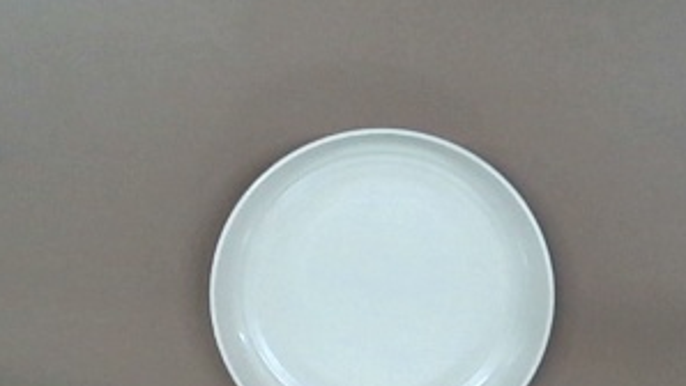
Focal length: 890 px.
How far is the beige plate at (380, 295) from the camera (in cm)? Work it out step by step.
True size ≈ 20.0 cm
Edges: (210, 296), (555, 296)
Size in pixels = 555 - 210 = 345 px
Depth = focal length · true size / size in pixels = 890 · 20.0 / 345 = 51.6 cm
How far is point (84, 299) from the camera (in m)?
0.545
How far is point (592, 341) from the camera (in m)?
0.540
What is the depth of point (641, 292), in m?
0.532
